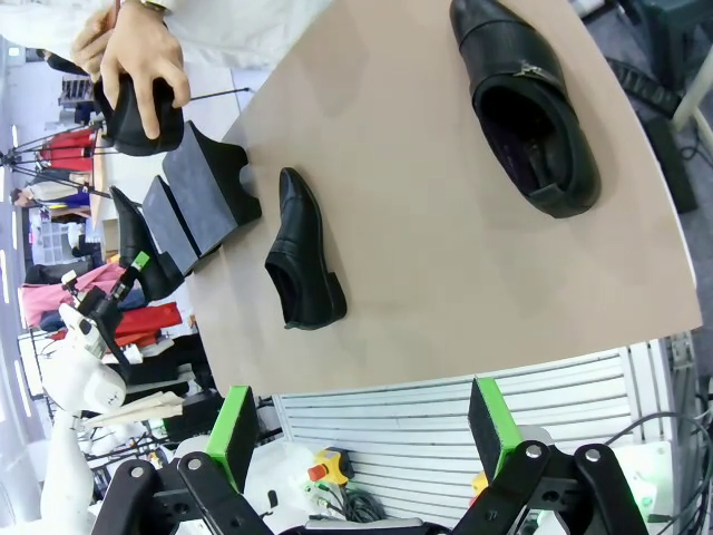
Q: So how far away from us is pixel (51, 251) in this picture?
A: 496.2 centimeters
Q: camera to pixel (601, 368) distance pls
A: 48.1 centimeters
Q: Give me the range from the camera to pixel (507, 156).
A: 33.4 centimeters
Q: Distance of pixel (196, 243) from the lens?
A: 89.9 centimeters
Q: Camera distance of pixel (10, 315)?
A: 426.0 centimeters
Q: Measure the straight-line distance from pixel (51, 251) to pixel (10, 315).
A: 121.7 centimeters
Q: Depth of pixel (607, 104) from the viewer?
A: 31.3 centimeters
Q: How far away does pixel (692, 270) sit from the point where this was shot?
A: 28.3 centimeters
